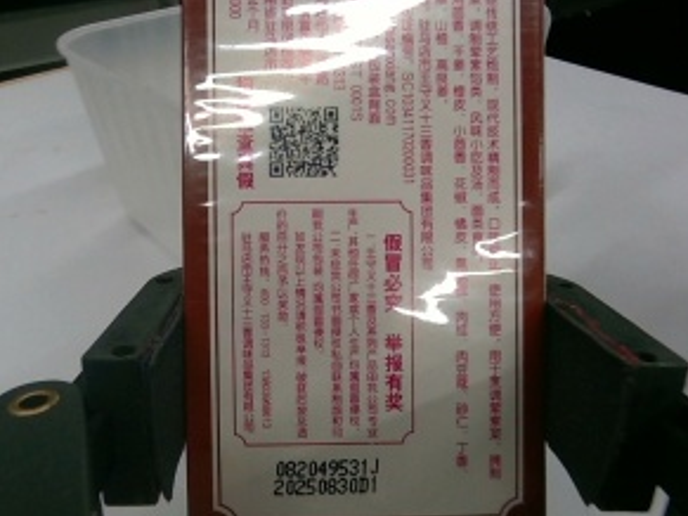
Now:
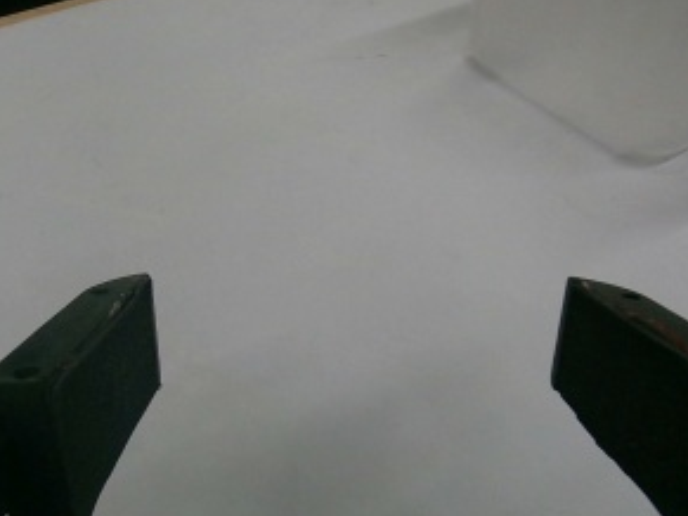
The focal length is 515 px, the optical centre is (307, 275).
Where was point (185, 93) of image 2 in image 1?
out of view
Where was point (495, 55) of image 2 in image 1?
[139, 212]
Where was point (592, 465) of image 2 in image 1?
out of view
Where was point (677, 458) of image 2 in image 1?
on the gripper
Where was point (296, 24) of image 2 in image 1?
out of view
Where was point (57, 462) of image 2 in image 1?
on the gripper
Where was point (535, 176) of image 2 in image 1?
hidden
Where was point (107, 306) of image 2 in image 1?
on the gripper
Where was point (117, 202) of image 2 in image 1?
out of view
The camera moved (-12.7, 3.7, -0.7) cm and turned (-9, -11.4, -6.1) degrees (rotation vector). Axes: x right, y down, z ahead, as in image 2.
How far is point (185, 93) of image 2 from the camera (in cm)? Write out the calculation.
In image 1: out of view, so can't triangulate
Depth ~ 29.1 cm
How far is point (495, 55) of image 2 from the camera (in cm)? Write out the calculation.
In image 1: (139, 212)
Lens distortion: small
Corrected for the turn = (139, 212) rotated by (9, 11.4, 6.1) degrees = (255, 120)
Parallax in x = 255 - 495 = -240 px
Pixels from centre = 255 - 307 = -52 px
Depth = (focal length * move right - pixels from centre * move ahead) / parallax = (515 * (-12.7) - (-52) * (-0.7)) / (-240) = (-6540.5 - 36.4) / (-240) = -6576.9 / (-240) = 27.4 cm
